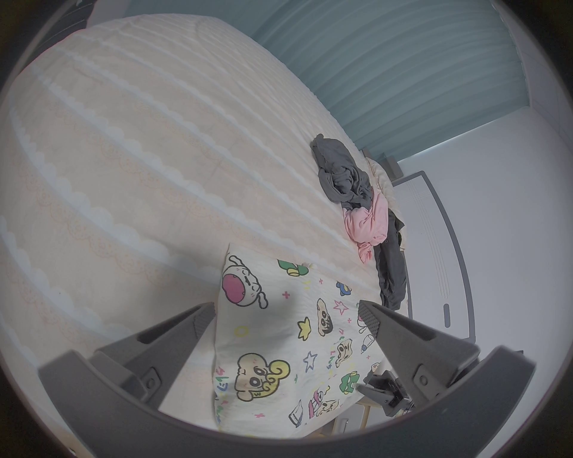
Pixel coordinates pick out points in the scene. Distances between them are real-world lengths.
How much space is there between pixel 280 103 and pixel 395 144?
1585 millimetres

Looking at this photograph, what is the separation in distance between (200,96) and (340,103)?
1.370 m

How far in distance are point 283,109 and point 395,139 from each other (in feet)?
5.066

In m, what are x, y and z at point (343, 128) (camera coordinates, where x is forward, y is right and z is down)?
(1.267, 0.560, -0.959)

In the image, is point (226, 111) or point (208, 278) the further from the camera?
point (226, 111)

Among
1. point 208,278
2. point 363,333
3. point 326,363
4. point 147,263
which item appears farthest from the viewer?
point 363,333

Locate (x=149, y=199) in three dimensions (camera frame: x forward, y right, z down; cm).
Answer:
(11.5, -12.9, -2.8)

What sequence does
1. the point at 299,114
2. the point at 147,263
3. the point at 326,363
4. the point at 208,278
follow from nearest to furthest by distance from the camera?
the point at 147,263
the point at 208,278
the point at 326,363
the point at 299,114

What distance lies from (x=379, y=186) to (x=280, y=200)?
1.065 metres

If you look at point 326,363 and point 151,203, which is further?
point 326,363

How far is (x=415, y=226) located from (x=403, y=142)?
92.8 centimetres

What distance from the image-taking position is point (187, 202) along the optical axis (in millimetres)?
143

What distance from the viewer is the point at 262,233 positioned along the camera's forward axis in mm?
200

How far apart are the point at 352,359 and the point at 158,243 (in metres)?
0.303

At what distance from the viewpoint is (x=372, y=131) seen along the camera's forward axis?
48.35 inches

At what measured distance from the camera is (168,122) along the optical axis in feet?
0.465

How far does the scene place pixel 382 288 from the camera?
469mm

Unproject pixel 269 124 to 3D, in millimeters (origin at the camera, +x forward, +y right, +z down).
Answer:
(296, -35, -228)

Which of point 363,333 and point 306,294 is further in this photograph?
point 363,333

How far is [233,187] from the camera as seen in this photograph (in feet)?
0.621

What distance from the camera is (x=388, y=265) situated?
485mm

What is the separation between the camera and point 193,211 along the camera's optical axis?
146mm

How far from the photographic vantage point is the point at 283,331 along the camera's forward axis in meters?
0.136
